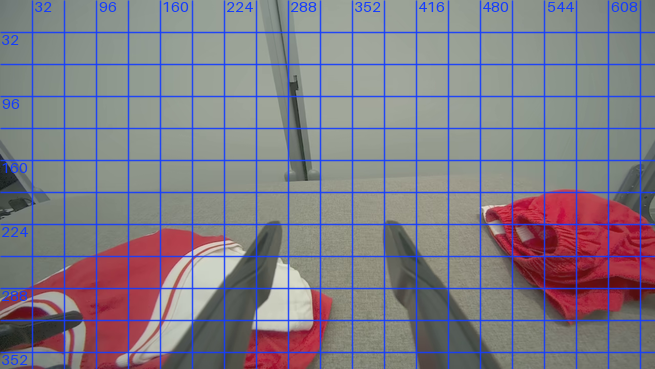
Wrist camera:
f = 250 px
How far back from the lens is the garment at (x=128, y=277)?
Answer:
About 22.2 centimeters.
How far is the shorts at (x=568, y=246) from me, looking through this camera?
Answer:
About 19.0 centimeters.
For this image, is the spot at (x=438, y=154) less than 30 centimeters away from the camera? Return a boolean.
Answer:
False
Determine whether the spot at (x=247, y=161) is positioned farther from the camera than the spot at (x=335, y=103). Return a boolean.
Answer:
True
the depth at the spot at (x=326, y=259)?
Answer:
About 27.6 centimeters.
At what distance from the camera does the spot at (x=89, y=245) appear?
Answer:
About 33.9 centimeters.
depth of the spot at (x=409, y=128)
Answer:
About 70.5 centimeters.
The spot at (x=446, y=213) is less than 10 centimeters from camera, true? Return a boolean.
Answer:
False
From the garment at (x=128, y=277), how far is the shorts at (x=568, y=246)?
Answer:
About 36.8 centimeters.
